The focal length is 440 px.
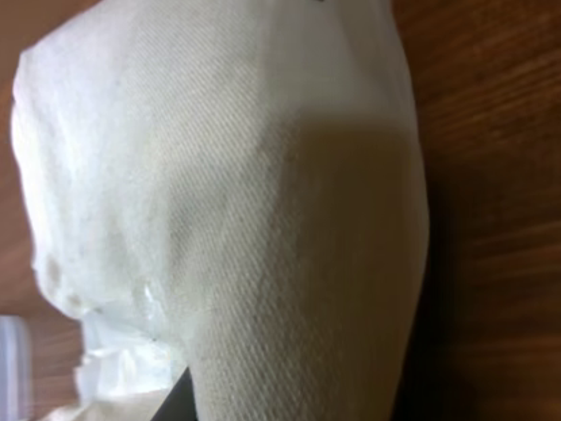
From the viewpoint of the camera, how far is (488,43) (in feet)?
0.419

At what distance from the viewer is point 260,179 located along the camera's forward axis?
7.9cm

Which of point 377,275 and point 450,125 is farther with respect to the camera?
point 450,125

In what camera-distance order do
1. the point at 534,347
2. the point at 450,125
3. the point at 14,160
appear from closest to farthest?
the point at 534,347, the point at 450,125, the point at 14,160

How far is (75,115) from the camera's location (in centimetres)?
11.8

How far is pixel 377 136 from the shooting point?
83 millimetres

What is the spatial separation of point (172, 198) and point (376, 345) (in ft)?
0.162

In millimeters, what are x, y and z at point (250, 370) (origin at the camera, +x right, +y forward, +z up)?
(-5, 70, -26)

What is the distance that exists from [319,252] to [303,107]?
27mm

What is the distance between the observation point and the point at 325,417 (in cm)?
6.7

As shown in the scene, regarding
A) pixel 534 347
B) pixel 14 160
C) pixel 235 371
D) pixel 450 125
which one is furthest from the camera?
pixel 14 160

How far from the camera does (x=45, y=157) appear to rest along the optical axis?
0.128 meters

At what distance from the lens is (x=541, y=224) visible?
11.4 cm

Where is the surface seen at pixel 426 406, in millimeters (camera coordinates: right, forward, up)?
(43, 128, -58)

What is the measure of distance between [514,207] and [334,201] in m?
0.070

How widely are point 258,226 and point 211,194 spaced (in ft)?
0.045

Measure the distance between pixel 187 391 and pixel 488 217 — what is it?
94 mm

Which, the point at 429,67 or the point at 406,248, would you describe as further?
the point at 429,67

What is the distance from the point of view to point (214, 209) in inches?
3.30

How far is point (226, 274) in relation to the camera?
0.078 m

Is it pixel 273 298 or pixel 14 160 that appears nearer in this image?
pixel 273 298

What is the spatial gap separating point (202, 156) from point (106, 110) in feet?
0.124

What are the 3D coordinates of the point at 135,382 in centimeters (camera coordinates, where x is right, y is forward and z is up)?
(-5.9, 18.0, -7.0)
